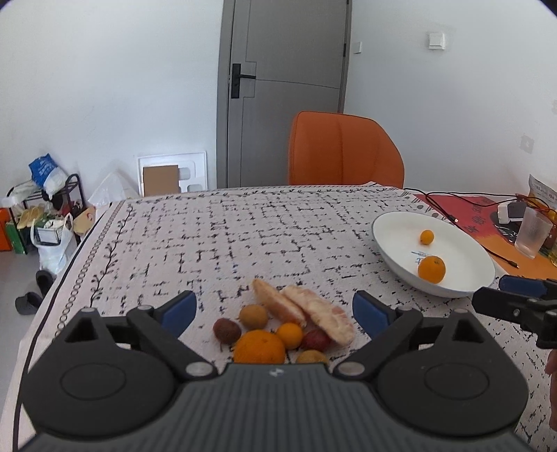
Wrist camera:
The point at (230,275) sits 291mm from the camera.
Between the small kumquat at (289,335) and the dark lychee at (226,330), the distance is 54mm.
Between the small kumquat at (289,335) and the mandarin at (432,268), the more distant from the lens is the mandarin.
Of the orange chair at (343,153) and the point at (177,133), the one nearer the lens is the orange chair at (343,153).
